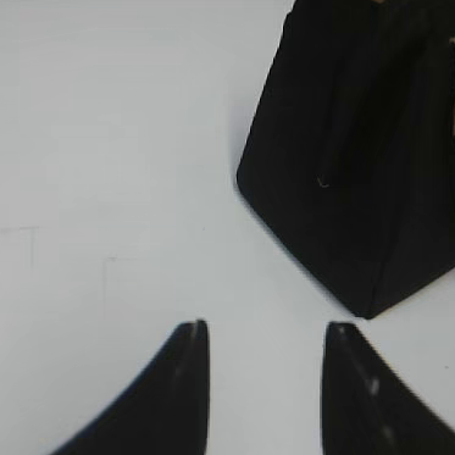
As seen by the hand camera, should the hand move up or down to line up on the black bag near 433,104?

Up

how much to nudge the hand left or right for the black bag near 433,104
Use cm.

8.6cm right

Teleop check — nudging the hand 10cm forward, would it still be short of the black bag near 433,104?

Yes

